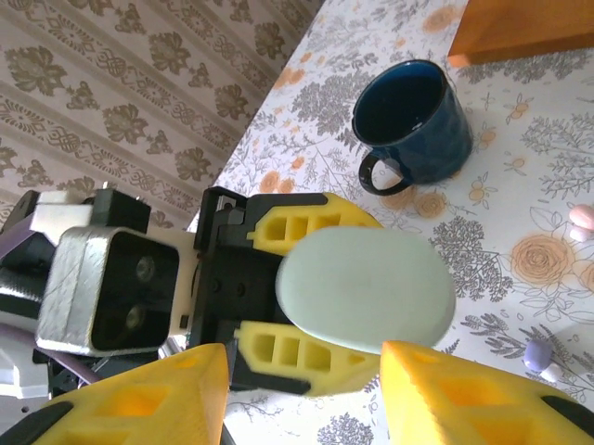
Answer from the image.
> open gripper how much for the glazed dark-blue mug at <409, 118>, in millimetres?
That'd be about 90 millimetres.
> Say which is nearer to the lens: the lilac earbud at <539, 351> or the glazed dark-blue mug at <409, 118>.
The lilac earbud, I think.
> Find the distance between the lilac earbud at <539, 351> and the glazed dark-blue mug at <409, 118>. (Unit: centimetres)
Close to 24 centimetres.
